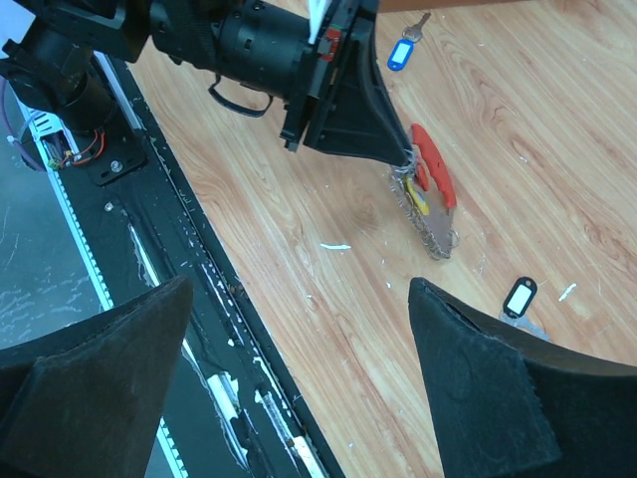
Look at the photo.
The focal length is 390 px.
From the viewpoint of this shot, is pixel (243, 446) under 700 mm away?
Yes
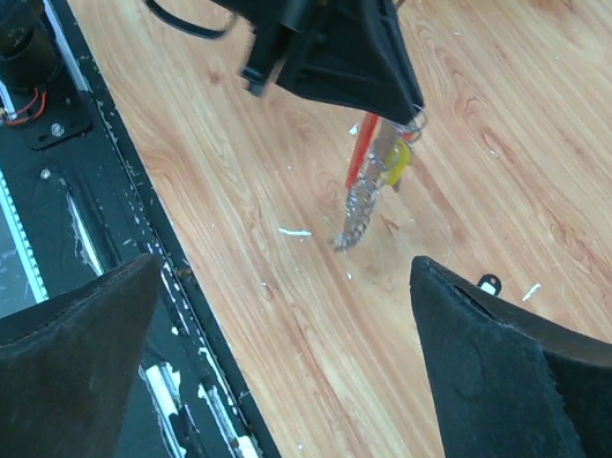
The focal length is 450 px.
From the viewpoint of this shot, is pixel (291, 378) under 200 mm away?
No
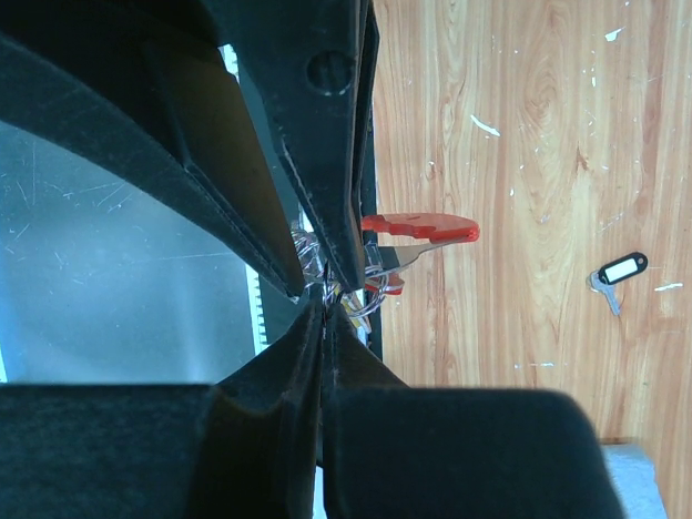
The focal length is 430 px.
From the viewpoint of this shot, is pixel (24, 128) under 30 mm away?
No
